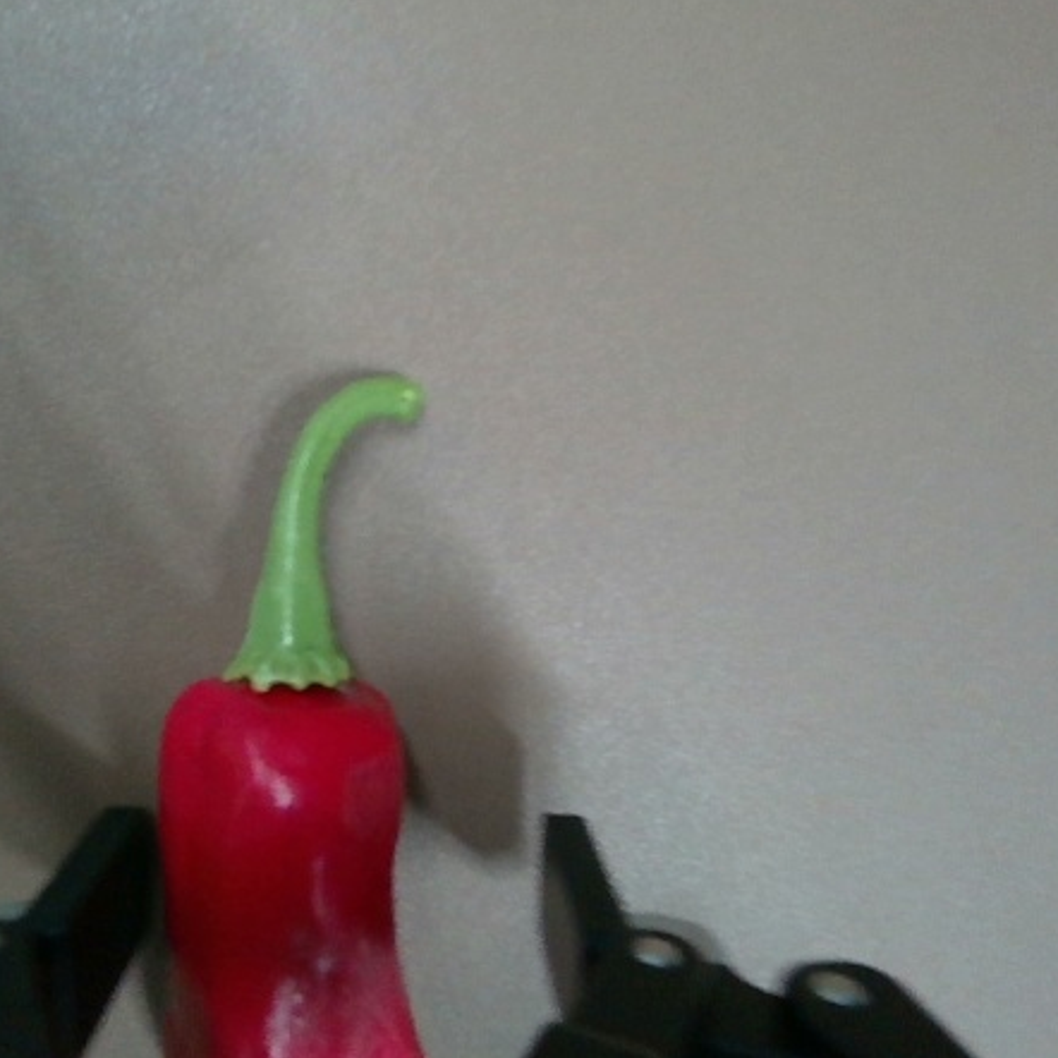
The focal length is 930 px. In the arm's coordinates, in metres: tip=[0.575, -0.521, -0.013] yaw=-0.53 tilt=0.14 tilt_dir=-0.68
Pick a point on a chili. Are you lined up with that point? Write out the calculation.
Chili: pixel (288, 886)
Spot straight below the gripper: (344, 887)
Error right in the picture ≈ -0.009 m
Error up in the picture ≈ 0.020 m
Picture right, in the arm's axes = (cos(yaw), sin(yaw)) = (cos(-0.53), sin(-0.53)) = (0.863, -0.506)
Picture up, in the arm's axes = (-sin(yaw), cos(yaw)) = (0.506, 0.863)
Move = error right * picture right + error up * picture up = -0.009 * (0.863, -0.506) + 0.020 * (0.506, 0.863) = (0.002, 0.022) m
New position = tip + move = (0.575, -0.521) + (0.002, 0.022) = (0.577, -0.499) m
Length of the move = sqrt(0.002^2 + 0.022^2) = 0.022 m
Lined up (within 0.02 m)? 0.022 >= 0.02, so no
